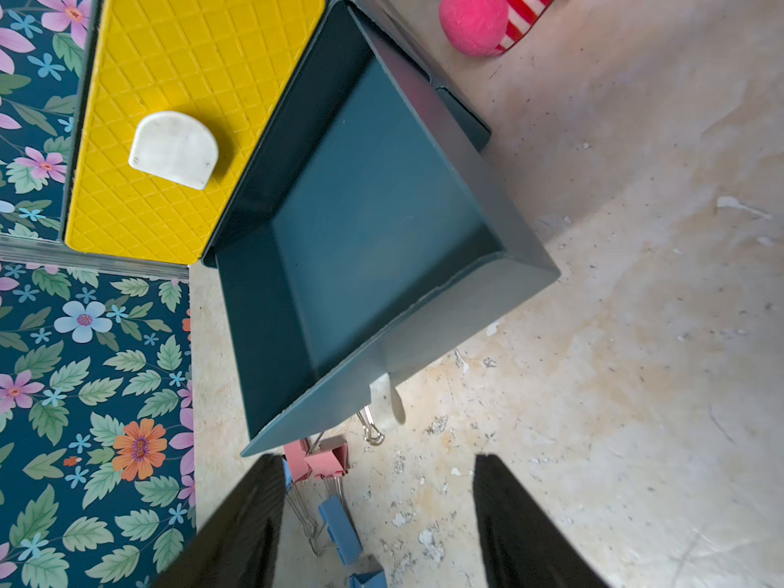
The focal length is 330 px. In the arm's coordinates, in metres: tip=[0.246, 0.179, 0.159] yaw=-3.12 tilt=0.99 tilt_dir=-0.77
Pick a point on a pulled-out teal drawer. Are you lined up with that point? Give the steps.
Pulled-out teal drawer: pixel (371, 214)
Spot straight below the gripper: (565, 407)
Offset right in the picture ~ -0.073 m
Offset up in the picture ~ 0.110 m
Picture right, in the arm's axes = (cos(yaw), sin(yaw)) = (cos(-3.12), sin(-3.12)) = (-1.000, -0.022)
Picture up, in the arm's axes = (-sin(yaw), cos(yaw)) = (0.022, -1.000)
Move = offset right * picture right + offset up * picture up = -0.073 * (-1.000, -0.022) + 0.110 * (0.022, -1.000) = (0.075, -0.108) m
Goal = tip + move = (0.246, 0.179) + (0.075, -0.108) = (0.321, 0.071) m
Distance to move = sqrt(0.075**2 + (-0.108)**2) = 0.131 m
Lined up (within 0.02 m)? 0.131 >= 0.02, so no
